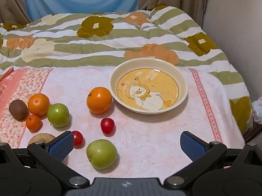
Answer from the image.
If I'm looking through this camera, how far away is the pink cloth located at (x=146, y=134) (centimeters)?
34.4
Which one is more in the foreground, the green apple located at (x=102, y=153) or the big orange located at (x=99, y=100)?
green apple
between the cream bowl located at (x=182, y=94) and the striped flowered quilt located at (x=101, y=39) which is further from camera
striped flowered quilt
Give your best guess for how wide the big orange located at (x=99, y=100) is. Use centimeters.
6.0
